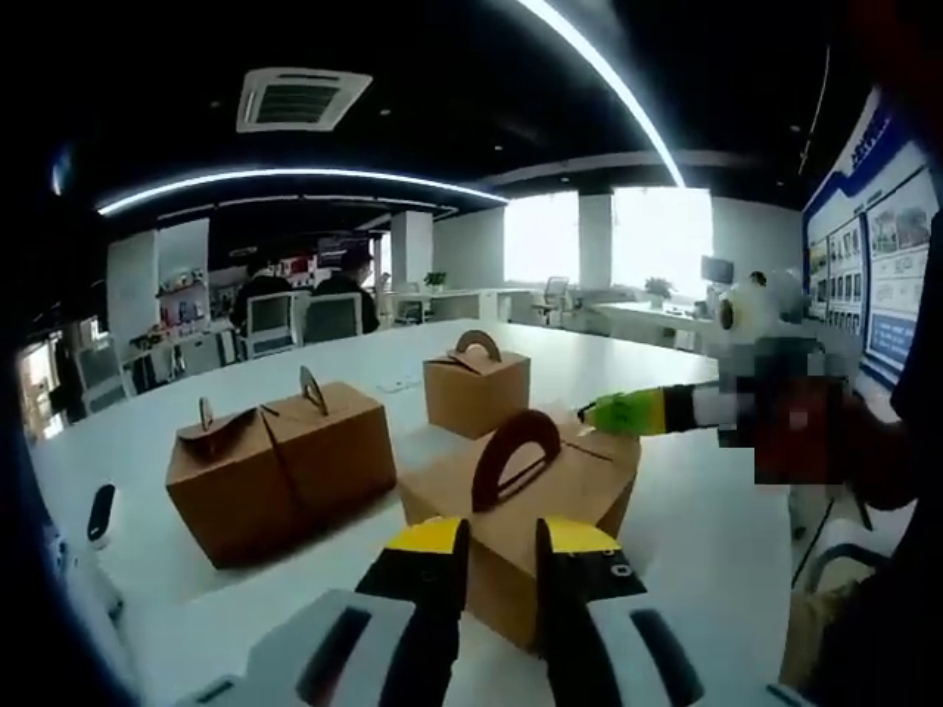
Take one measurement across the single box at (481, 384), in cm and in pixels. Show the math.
Physical span ≈ 13.3 cm
Edge pixels: (423, 384), (529, 384)
Span in pixels = 529 - 423 = 106 px
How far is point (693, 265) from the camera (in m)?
3.47
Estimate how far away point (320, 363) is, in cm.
70.5
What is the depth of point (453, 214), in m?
5.40
